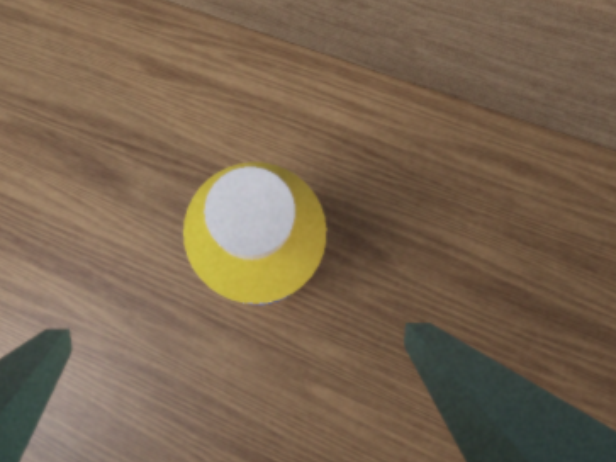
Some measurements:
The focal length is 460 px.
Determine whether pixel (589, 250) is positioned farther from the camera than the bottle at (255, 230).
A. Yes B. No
A.
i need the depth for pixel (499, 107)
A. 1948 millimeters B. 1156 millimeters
B.
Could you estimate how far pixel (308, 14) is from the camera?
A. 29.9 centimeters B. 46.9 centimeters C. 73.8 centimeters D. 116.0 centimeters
D.
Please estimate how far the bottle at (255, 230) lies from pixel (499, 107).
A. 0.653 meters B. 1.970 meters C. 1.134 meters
C.
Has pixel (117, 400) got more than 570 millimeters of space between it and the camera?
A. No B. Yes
A.
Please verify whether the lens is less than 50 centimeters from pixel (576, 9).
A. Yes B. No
B.
